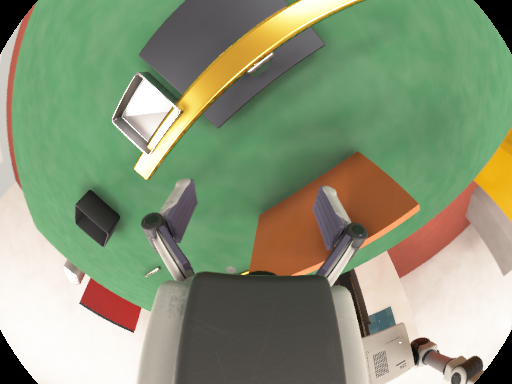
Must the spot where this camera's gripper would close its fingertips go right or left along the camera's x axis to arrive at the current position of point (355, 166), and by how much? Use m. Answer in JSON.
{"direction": "right", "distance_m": 0.108}

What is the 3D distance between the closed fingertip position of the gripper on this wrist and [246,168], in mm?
80

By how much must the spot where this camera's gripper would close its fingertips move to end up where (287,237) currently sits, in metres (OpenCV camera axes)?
(0.031, 0.043, 0.030)

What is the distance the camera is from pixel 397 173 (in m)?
0.20

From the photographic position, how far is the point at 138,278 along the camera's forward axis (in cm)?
45.8

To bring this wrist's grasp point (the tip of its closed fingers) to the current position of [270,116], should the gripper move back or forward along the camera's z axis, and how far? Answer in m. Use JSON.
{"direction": "forward", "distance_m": 0.036}

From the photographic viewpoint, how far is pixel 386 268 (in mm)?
1448

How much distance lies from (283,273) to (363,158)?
14.6 cm

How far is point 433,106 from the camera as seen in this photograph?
135mm

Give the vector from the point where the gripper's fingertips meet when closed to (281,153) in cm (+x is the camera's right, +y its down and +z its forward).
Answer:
(2.9, -4.6, 6.1)

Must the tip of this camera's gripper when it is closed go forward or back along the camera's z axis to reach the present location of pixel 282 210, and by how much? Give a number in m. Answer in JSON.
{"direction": "forward", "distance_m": 0.077}

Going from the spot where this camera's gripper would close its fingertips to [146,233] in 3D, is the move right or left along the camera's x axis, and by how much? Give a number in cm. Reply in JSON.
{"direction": "left", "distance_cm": 6.3}

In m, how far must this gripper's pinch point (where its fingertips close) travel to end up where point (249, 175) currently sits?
0.08

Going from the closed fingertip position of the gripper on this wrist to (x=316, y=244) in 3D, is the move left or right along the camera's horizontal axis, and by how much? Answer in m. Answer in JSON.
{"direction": "right", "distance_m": 0.049}

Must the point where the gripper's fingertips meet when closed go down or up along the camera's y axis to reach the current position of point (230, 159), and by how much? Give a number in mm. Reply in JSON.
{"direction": "up", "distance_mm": 40}

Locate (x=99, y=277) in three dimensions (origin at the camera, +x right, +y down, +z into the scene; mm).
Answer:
(-821, 448, 577)

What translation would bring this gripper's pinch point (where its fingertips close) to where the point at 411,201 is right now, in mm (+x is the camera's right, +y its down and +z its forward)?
(108, 5, -48)

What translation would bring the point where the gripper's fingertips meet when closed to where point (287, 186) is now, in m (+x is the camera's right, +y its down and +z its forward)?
(0.041, -0.009, 0.088)

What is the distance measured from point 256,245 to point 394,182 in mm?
156

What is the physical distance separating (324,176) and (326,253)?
0.361ft
